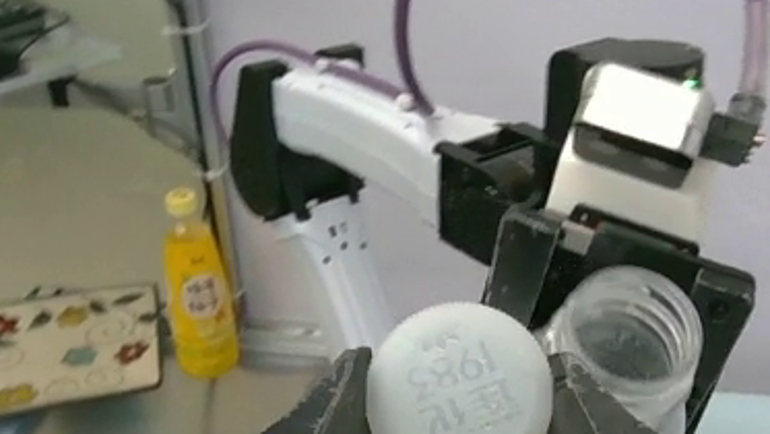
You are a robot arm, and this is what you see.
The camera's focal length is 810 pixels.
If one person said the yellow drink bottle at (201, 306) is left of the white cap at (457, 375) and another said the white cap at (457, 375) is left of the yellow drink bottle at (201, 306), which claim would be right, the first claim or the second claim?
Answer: the first claim
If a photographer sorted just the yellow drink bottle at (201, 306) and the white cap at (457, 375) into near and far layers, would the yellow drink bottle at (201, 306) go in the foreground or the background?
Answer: the background
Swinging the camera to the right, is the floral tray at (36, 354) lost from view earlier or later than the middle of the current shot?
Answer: earlier
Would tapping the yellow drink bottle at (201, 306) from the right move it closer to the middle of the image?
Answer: no
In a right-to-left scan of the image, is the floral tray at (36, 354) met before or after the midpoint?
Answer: after
